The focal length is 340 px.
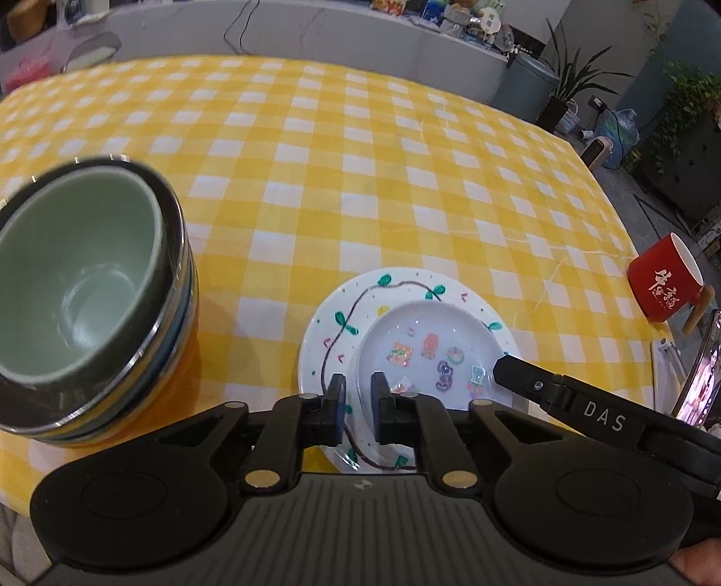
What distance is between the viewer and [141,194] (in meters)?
0.106

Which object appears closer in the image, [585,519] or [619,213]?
[585,519]

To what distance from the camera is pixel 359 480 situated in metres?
0.060

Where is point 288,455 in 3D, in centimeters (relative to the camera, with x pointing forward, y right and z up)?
(6.8, -1.6, -3.4)

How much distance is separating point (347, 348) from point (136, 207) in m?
0.125

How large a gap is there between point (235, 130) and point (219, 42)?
142.1 cm

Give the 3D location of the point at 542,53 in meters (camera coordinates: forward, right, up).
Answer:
(1.319, 1.038, 1.418)

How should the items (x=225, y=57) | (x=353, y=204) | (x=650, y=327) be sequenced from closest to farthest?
1. (x=353, y=204)
2. (x=650, y=327)
3. (x=225, y=57)

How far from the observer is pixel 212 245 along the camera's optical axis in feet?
0.692

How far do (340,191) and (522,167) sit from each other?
0.271m

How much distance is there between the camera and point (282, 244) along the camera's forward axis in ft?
0.739

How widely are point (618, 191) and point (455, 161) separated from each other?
193.4 centimetres

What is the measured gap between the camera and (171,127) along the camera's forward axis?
0.264 meters

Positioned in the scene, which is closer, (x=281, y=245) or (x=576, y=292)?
(x=281, y=245)

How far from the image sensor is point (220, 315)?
0.189m

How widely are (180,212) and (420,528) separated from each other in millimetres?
121

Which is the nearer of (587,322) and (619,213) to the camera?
(587,322)

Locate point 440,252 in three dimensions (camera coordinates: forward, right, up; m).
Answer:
(0.259, 0.063, 0.039)

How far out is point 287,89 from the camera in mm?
341

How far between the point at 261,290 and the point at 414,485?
0.168 meters

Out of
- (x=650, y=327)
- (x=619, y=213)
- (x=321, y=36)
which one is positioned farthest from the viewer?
(x=619, y=213)

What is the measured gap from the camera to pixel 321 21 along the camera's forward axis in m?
1.088

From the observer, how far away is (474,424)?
0.086 meters
